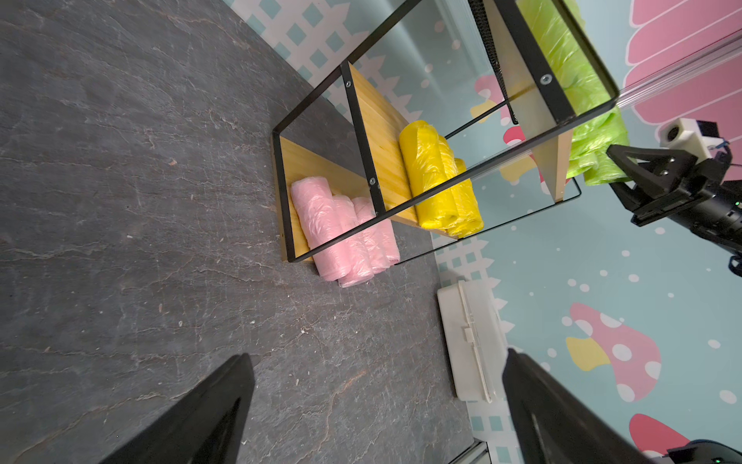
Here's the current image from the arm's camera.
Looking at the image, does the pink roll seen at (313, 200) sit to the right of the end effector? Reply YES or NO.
NO
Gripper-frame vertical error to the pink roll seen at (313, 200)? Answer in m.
The up/down offset of the pink roll seen at (313, 200) from the tool axis, in the gripper frame, is 0.051 metres down.
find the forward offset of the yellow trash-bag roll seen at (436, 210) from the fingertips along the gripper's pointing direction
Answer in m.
Looking down the gripper's axis, the fingertips are behind the yellow trash-bag roll seen at (436, 210) by 0.231 metres.
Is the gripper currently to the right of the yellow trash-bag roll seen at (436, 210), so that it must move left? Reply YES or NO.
NO
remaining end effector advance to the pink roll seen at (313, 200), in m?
Measured along the approach axis, the fingertips are short of the pink roll seen at (313, 200) by 0.288 metres.
